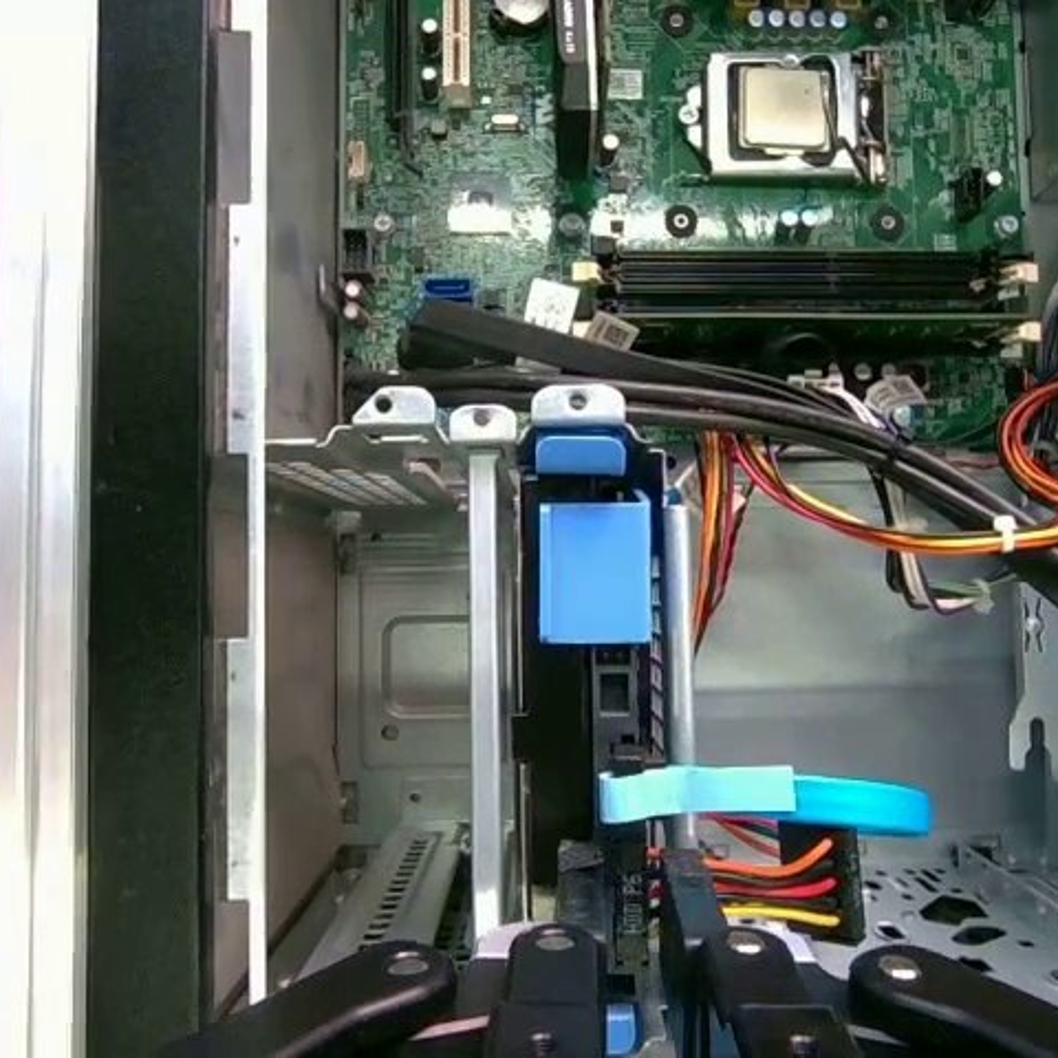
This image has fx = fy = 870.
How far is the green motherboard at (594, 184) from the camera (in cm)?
31.4
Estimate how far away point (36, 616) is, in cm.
31.2
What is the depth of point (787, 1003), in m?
0.094
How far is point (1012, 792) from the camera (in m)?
0.318
